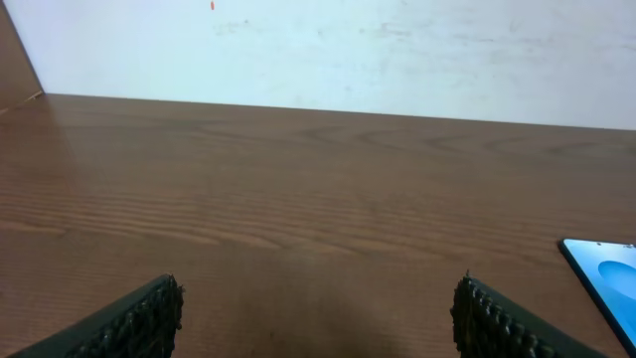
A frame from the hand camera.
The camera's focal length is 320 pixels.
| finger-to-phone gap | 13.7 inches. |
